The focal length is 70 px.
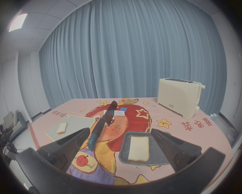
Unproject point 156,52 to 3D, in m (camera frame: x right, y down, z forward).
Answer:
(0.499, -0.622, 0.728)

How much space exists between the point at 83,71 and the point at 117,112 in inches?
45.64

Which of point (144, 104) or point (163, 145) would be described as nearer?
point (163, 145)

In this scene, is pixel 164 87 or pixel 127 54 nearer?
pixel 164 87

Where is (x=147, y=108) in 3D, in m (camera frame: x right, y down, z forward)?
(0.153, 0.067, 0.359)

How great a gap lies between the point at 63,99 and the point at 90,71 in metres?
1.377

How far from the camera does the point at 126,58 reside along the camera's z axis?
0.867 metres

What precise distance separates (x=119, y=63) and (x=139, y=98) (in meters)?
0.664

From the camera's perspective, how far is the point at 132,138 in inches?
7.37

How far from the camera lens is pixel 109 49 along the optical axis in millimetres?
880

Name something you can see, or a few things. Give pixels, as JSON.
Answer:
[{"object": "grey tray", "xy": [159, 154]}]

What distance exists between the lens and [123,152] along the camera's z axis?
0.493 ft

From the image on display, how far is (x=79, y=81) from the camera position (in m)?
1.201

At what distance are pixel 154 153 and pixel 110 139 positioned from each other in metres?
0.148

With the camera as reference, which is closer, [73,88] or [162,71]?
[162,71]

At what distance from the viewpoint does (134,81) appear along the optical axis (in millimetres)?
950

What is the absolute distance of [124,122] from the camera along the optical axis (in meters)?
0.277

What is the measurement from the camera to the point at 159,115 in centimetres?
28.9
